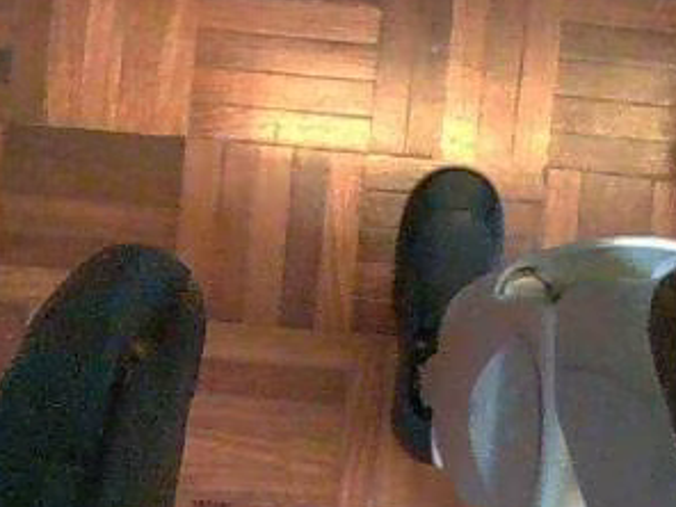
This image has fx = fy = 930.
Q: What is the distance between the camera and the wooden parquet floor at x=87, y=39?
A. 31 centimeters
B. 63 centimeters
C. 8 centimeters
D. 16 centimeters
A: B
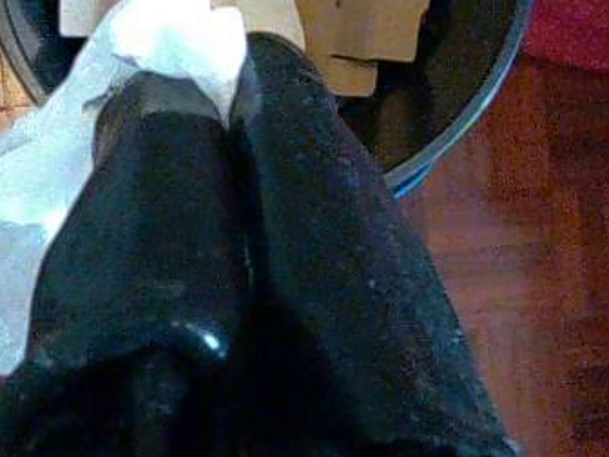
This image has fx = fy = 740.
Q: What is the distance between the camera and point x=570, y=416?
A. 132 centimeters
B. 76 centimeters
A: B
